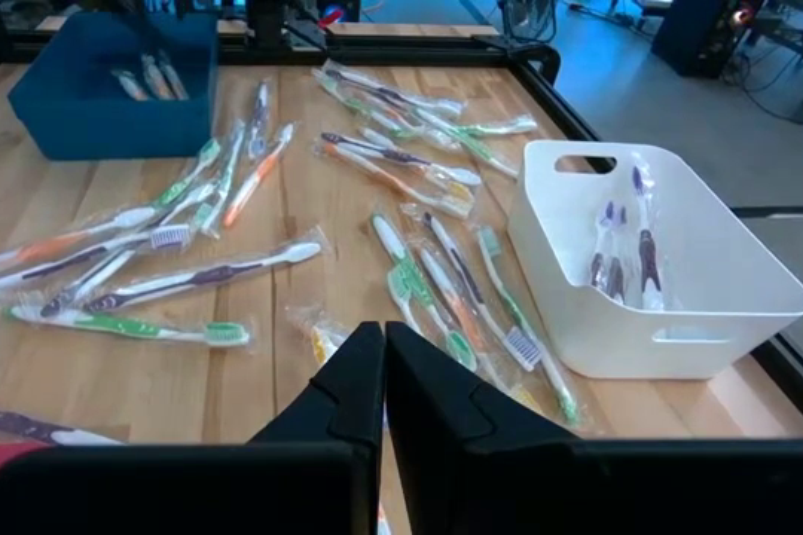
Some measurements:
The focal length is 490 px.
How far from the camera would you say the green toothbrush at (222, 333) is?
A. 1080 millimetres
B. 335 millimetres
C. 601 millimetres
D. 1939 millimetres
B.
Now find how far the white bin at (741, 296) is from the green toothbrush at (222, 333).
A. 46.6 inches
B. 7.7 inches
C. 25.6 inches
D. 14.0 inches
D.
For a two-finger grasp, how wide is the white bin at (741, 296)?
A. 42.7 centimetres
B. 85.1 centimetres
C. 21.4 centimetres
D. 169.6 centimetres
C.
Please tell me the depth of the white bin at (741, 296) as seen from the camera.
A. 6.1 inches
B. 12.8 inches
B.
